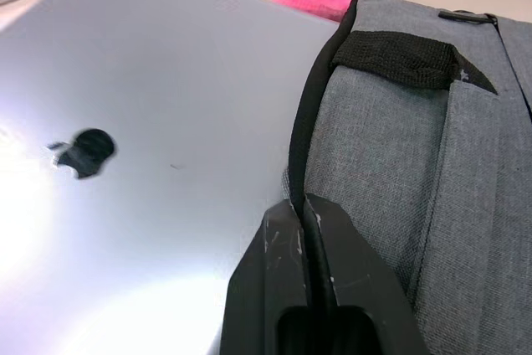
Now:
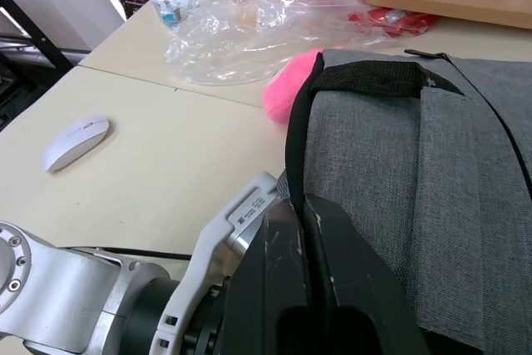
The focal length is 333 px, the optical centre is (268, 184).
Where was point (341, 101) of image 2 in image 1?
moved
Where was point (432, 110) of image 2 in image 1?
moved
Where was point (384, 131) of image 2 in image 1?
moved
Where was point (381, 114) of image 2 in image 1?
moved
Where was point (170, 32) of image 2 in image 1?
out of view
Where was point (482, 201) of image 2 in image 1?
moved
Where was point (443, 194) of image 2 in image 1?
moved
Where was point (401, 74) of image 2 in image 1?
moved
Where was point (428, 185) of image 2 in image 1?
moved
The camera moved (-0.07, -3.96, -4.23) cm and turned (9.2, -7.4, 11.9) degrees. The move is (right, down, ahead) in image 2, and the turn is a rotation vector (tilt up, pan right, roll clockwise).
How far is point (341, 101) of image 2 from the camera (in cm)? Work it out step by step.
In image 1: it moved, so can't triangulate
Depth by eye ≈ 13.1 cm
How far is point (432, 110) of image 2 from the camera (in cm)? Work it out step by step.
In image 1: it moved, so can't triangulate
Depth by eye ≈ 12.6 cm
